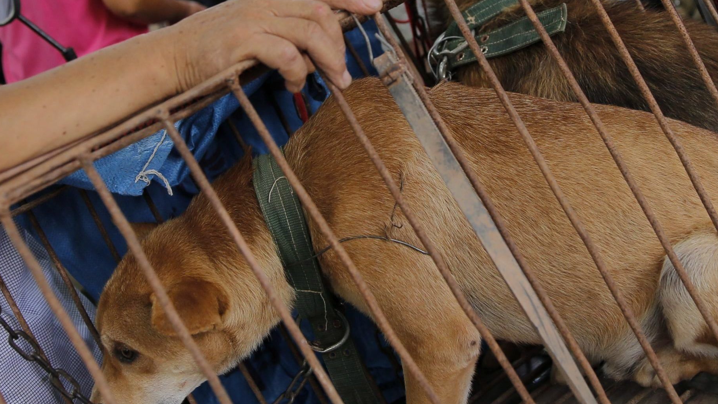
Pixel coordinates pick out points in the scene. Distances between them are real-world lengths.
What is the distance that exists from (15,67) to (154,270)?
6.50ft

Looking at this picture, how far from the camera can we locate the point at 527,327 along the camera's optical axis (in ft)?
6.58

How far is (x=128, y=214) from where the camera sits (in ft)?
6.94

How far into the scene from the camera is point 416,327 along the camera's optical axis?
5.81 ft

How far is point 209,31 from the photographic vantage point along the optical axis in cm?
139

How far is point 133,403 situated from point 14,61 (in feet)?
5.85

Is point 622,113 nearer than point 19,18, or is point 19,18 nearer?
point 622,113

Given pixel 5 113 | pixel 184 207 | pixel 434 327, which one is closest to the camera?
pixel 5 113

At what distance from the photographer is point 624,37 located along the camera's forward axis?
2.27 metres

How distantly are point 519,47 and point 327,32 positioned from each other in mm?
817

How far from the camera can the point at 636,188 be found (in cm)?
157

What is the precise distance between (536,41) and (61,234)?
111cm

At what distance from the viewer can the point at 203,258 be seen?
1.87 meters

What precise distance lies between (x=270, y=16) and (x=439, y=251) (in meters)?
0.62

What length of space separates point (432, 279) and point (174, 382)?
1.84 ft

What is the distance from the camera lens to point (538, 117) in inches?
77.4

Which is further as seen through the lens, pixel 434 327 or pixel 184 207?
pixel 184 207

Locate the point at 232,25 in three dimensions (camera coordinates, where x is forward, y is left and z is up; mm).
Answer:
(1381, 177, 248)

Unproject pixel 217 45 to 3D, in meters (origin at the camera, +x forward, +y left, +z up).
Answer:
(1.38, 0.20, 0.22)

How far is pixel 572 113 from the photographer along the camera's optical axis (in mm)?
1972

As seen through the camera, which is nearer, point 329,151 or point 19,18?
point 329,151

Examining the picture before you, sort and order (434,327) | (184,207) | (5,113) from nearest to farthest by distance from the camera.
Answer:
(5,113) → (434,327) → (184,207)

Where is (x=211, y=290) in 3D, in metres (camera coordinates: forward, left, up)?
(1.77, 0.26, -0.16)
